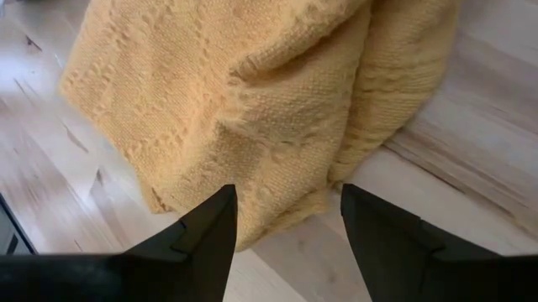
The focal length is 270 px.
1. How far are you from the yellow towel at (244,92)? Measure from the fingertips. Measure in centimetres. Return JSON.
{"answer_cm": 5.0}
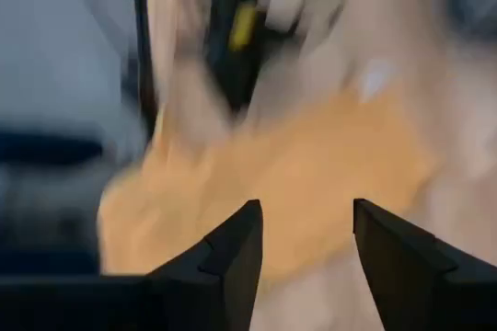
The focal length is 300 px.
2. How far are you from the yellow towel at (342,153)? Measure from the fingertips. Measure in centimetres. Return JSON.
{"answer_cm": 31.2}
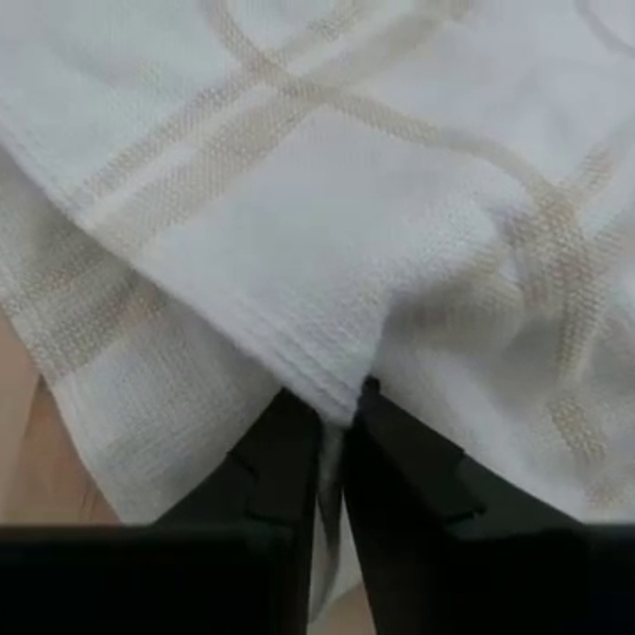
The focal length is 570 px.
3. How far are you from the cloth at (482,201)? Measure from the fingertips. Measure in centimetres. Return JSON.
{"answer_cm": 5.1}
